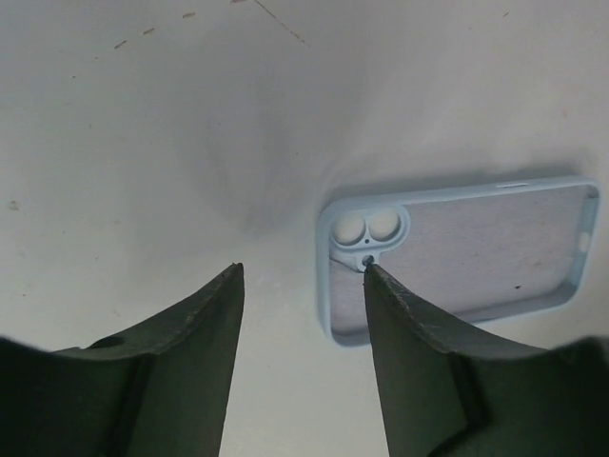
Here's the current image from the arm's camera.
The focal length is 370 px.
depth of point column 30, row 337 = 151mm.
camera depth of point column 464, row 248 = 188mm.
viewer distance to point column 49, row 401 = 42mm.
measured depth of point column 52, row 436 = 43mm.
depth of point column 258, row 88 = 144mm.
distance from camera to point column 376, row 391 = 201mm.
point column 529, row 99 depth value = 173mm.
